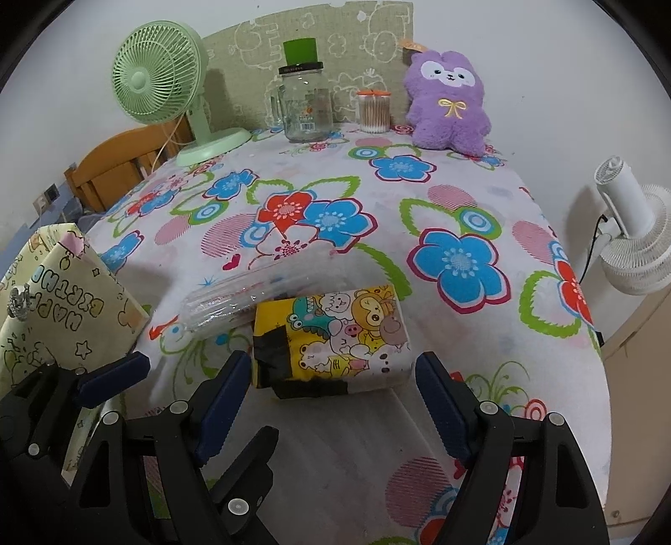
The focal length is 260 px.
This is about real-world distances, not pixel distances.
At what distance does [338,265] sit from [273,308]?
0.229 ft

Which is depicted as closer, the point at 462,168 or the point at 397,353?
the point at 397,353

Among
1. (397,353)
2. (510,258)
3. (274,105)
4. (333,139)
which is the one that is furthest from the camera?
(274,105)

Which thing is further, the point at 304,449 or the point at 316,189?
the point at 316,189

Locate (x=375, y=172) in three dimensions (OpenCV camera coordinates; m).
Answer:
(0.049, -0.137, 0.283)

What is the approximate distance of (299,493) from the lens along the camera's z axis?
9.2cm

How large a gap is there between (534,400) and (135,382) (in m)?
0.24

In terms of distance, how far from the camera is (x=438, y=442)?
0.10 meters

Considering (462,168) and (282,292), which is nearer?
(282,292)

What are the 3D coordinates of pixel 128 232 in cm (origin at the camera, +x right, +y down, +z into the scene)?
(-28.5, -7.7, 27.2)

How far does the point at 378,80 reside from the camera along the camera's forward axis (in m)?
0.38

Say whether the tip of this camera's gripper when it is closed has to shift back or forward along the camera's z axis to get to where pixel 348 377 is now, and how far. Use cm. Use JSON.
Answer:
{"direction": "back", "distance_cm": 2.5}

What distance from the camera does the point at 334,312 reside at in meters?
0.12

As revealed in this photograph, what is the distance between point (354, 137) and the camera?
1.251 ft

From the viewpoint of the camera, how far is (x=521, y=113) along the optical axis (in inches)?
12.95

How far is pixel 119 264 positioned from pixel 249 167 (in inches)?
8.86

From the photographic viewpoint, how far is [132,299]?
14.8 cm

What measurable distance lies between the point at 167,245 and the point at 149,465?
211 millimetres

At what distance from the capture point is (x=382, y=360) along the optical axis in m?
0.10

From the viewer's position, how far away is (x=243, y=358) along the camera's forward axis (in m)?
0.10

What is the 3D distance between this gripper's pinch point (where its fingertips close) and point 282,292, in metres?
0.05

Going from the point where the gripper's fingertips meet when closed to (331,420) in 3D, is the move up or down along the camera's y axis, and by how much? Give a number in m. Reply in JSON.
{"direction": "down", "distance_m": 0.029}

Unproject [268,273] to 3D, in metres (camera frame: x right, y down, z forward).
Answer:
(-0.039, -0.009, 0.152)

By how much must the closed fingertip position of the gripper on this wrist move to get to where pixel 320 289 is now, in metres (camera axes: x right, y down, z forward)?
(-0.009, -0.035, 0.029)

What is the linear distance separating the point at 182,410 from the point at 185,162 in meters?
0.51

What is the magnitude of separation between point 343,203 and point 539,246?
0.642ft

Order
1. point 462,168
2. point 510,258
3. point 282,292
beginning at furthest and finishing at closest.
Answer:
point 462,168 > point 510,258 > point 282,292
